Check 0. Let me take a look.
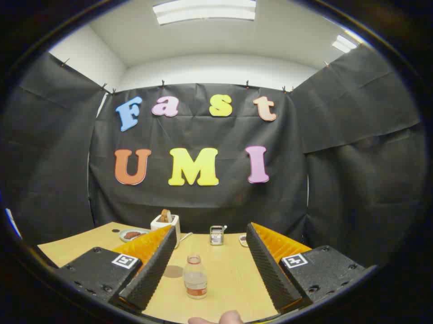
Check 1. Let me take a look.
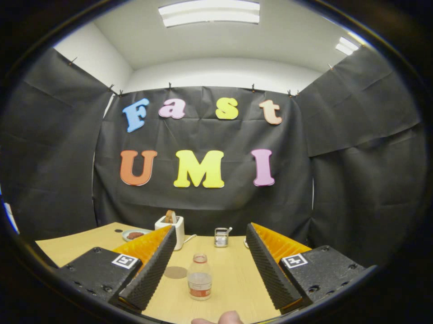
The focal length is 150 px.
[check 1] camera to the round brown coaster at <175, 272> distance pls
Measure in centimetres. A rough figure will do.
It's about 38 centimeters away.
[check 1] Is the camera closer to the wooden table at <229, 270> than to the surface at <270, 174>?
Yes
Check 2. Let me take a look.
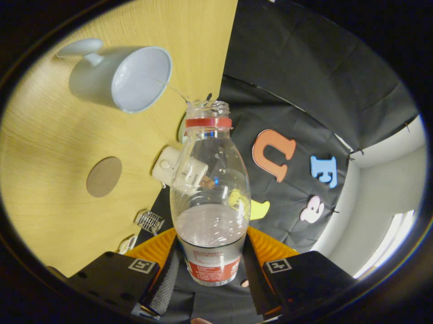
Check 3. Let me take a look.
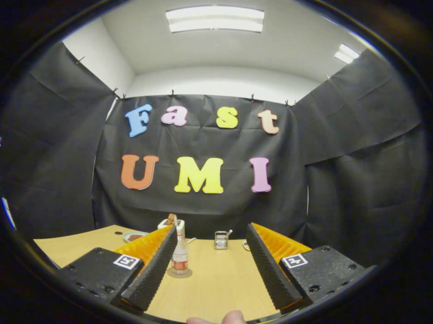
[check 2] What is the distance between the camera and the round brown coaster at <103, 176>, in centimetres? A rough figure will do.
27 centimeters from the camera.
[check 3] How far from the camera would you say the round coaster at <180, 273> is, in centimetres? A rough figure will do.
I'd estimate 38 centimeters.
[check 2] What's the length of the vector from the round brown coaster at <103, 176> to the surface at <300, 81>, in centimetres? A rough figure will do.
That's roughly 117 centimeters.
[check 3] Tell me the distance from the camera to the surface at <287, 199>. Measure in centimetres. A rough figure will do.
100 centimeters or so.
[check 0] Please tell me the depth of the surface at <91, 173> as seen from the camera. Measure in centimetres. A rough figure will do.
Close to 96 centimeters.
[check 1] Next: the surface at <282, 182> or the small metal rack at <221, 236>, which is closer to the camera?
The small metal rack at <221, 236> is closer.
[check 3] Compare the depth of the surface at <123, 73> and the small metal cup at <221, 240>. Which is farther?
I think the surface at <123, 73>.
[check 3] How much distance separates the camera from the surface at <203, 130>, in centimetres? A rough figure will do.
The depth is 120 centimeters.
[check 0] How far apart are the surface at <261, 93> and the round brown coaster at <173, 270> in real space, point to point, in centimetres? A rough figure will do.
It comes to 160 centimeters.
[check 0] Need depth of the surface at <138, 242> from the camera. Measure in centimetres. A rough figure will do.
Maybe 10 centimeters.
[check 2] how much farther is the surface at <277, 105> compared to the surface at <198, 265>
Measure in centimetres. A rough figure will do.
That's about 86 centimeters.
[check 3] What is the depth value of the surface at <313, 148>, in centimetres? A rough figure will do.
Approximately 103 centimeters.
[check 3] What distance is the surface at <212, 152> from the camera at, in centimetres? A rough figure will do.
About 113 centimeters.
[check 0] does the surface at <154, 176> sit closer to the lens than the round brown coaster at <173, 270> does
No
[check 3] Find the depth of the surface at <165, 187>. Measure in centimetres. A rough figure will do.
It's roughly 101 centimeters from the lens.
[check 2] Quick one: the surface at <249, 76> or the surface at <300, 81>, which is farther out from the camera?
The surface at <249, 76>, by depth.
